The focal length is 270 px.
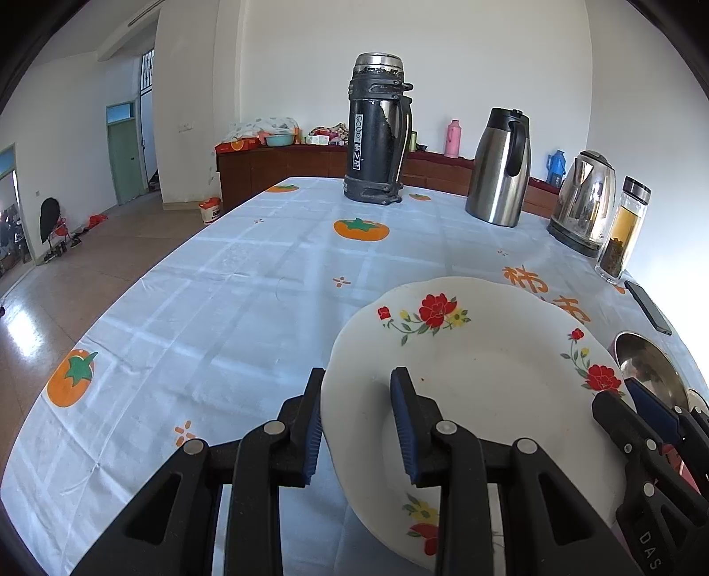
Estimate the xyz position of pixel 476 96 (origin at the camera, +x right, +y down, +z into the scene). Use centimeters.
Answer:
(104.8, -184.8, 171.0)

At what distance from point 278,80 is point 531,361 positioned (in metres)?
3.04

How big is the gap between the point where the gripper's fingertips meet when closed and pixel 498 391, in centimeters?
8.3

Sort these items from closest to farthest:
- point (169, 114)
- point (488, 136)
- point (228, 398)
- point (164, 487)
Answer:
point (164, 487) → point (228, 398) → point (488, 136) → point (169, 114)

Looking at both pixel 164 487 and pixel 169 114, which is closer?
pixel 164 487

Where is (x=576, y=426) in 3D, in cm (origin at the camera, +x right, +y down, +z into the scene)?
(12.8, 7.1, 10.9)

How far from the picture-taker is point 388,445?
0.11 meters

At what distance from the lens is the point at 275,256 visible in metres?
0.34

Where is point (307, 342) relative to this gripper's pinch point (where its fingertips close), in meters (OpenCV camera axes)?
(-0.041, -0.004, 0.093)

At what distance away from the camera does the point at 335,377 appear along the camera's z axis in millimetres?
109

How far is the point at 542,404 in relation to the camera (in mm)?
128

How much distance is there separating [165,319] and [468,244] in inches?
16.89

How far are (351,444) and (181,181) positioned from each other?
3919 mm

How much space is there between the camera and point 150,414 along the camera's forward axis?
14.9 centimetres

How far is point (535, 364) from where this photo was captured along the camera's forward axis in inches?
5.72

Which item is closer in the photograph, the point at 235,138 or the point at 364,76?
the point at 364,76

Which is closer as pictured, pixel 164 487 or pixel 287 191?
pixel 164 487

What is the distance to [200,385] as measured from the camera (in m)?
0.18

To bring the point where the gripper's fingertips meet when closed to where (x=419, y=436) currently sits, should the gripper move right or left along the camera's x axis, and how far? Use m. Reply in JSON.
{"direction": "right", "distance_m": 0.019}

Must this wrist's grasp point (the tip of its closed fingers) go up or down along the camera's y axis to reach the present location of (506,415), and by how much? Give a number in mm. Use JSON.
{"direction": "down", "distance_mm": 26}

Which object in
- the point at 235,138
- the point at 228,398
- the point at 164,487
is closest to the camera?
the point at 164,487

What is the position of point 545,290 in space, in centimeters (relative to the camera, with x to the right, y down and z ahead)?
(26.0, -2.0, 31.3)

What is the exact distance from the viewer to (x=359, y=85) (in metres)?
0.40

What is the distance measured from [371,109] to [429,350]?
0.48m

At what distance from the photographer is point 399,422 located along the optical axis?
96 millimetres

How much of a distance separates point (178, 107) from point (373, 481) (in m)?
3.94

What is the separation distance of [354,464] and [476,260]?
34.6 centimetres
